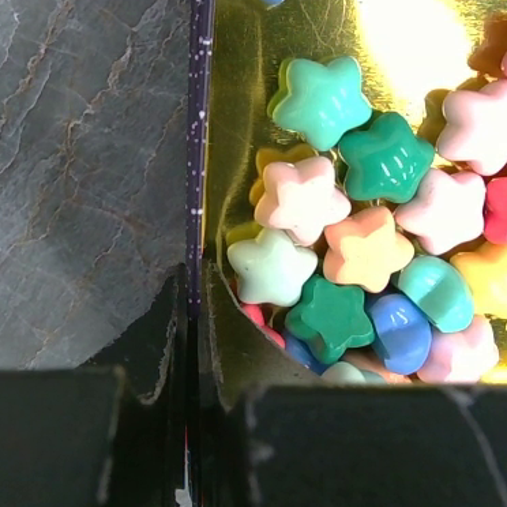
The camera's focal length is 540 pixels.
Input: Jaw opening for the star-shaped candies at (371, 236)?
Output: ~0.023 m
